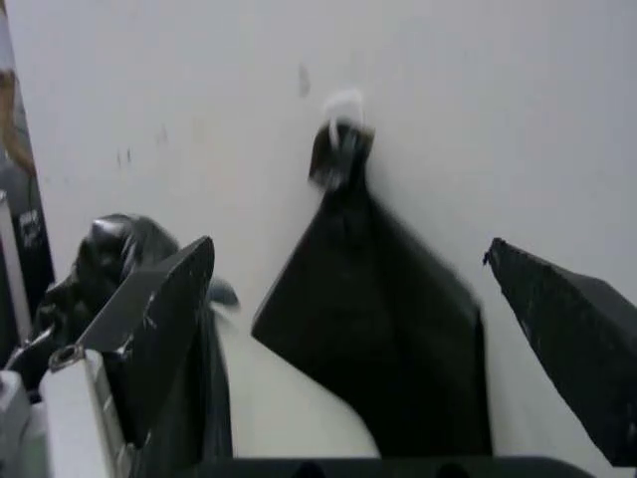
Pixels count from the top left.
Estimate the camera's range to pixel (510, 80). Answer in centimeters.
about 32.1 centimeters
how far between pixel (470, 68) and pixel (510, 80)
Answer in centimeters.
about 3.9 centimeters
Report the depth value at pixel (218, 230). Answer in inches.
about 20.5 inches
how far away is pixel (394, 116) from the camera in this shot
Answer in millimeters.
about 376 millimeters
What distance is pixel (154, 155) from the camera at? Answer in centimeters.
about 56.9 centimeters
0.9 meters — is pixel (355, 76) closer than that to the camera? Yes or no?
yes
